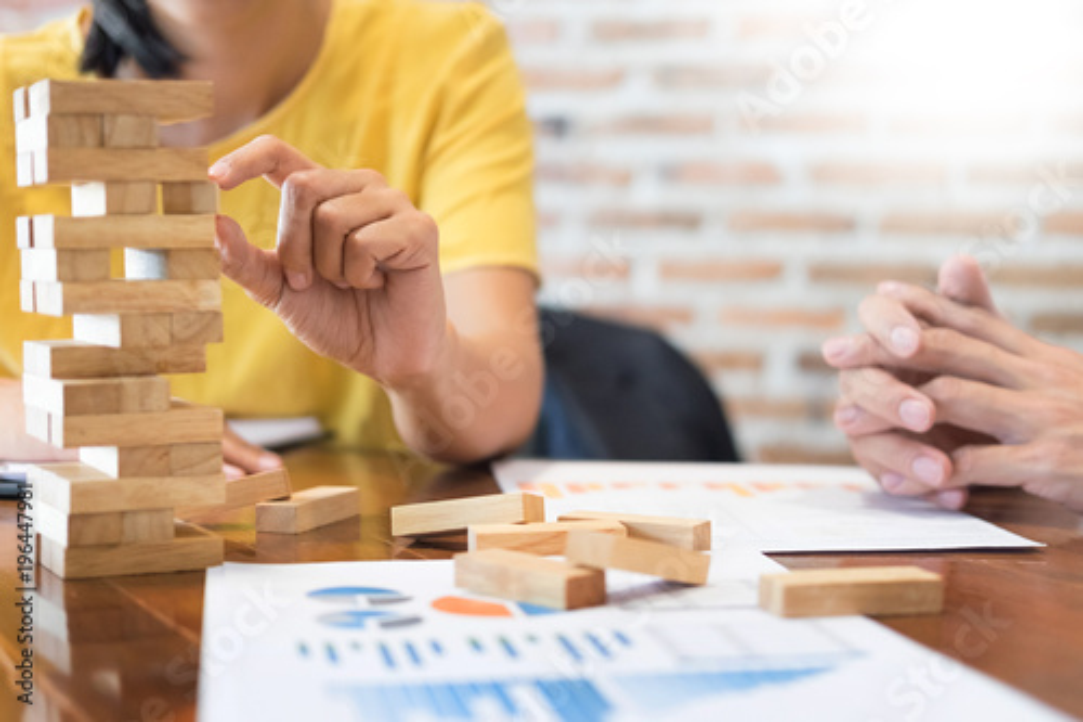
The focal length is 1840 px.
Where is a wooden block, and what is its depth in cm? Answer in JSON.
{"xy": [120, 491], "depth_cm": 74.0}
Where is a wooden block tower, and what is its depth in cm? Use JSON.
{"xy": [120, 324], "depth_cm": 73.4}
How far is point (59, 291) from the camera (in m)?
0.724
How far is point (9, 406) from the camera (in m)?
0.958
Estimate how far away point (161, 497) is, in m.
0.748
